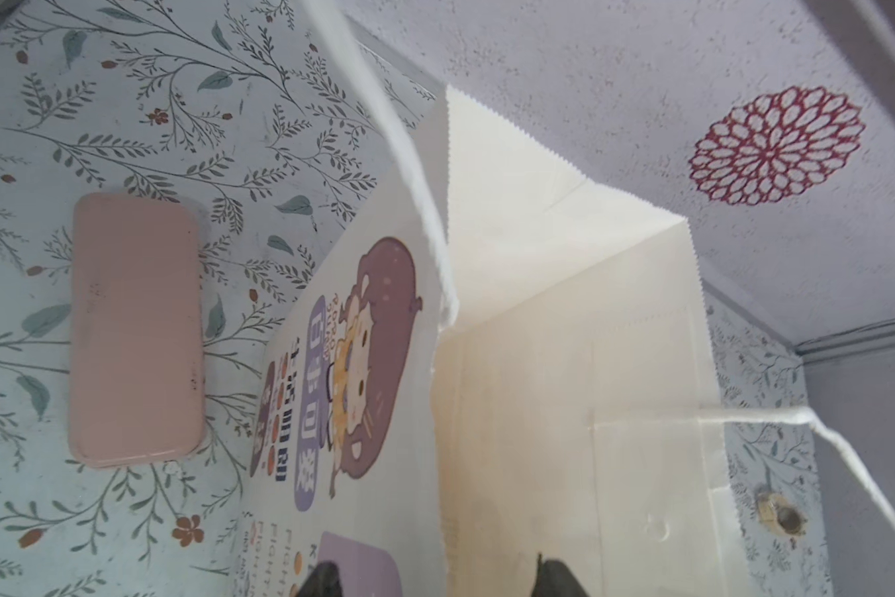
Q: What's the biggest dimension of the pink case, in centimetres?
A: 16.3 cm
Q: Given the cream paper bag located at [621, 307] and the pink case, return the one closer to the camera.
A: the cream paper bag
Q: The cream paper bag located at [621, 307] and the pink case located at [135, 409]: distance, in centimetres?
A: 28.2 cm
